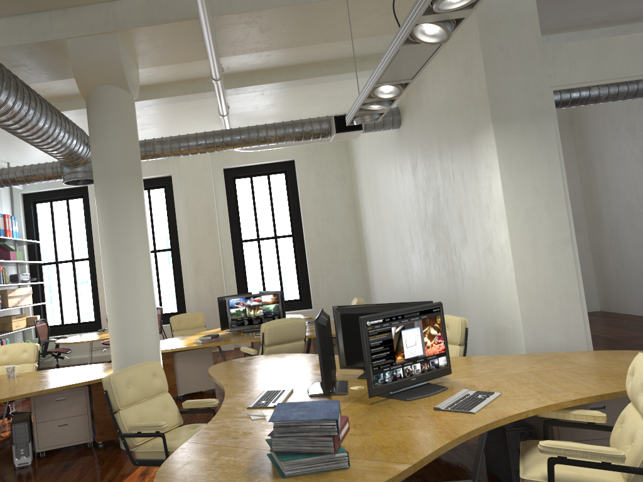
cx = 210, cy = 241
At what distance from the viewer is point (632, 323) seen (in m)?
9.61

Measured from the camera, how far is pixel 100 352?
12.3 meters

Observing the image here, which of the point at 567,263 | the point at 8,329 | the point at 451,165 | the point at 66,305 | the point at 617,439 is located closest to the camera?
the point at 617,439

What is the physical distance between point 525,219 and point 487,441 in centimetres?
212

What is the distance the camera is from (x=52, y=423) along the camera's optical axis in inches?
223

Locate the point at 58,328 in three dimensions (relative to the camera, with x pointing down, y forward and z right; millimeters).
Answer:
(1982, 12599, -3443)

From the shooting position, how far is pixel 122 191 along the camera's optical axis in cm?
569

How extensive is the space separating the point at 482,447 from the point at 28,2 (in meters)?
5.39

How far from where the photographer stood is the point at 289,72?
26.3ft

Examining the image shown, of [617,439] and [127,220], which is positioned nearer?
[617,439]

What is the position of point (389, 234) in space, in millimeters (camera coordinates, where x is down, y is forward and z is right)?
(-111, 9391, 3025)

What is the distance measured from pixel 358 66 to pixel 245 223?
12.0m

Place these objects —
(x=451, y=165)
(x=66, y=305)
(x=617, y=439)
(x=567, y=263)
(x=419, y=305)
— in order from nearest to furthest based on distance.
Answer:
(x=617, y=439), (x=419, y=305), (x=567, y=263), (x=451, y=165), (x=66, y=305)

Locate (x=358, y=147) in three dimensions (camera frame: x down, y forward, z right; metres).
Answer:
(-1.84, 11.01, 2.94)

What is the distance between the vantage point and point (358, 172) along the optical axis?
11280 millimetres

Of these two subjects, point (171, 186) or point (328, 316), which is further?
point (171, 186)

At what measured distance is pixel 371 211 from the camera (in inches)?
416

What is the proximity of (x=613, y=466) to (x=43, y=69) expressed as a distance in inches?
236

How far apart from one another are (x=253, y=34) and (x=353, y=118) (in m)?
1.67

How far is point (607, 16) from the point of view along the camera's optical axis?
7292 millimetres

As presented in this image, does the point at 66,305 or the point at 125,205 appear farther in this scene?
the point at 66,305

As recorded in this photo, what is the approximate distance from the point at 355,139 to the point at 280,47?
17.6 feet

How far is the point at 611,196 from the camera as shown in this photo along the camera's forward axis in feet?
35.4
